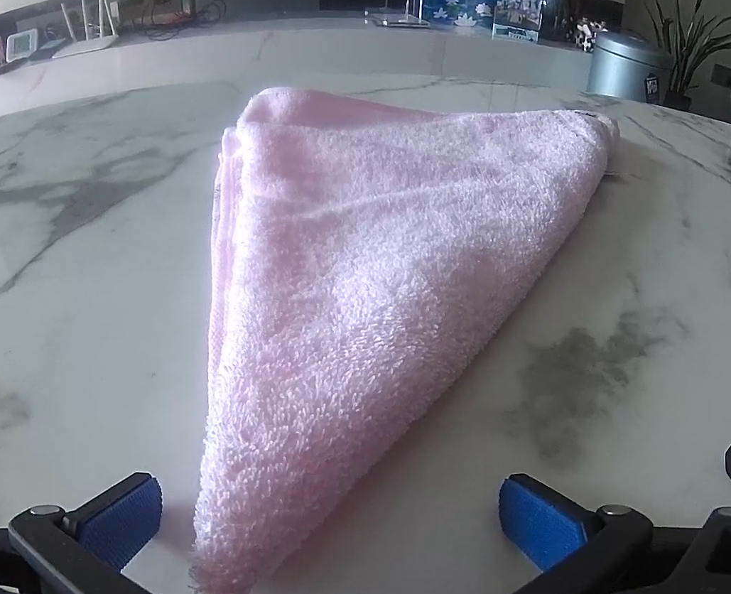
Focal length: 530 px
What's the camera depth reading for the pink towel located at <356, 280>, in millimetres?
=> Around 184 mm.
Quick one: depth of the spot at <436, 550>, in millimetres?
=> Around 133 mm.
How far is the spot at <559, 571> from me, looking through this camera, in millimetres?
=> Around 72 mm.
What's the spatial distance between the spot at <534, 420> and the pink towel located at <356, 280>, in millimetres?
=> Around 78 mm.
Looking at this photo, is the spot at <420, 469> farther from the camera than the spot at <416, 42>? Return a boolean.
=> False
Along the viewing direction, how far away is the spot at <534, 420>, in millimetres?
=> Around 171 mm.
which is nearer, the spot at <618, 443> or the spot at <715, 562>
=> The spot at <715, 562>.
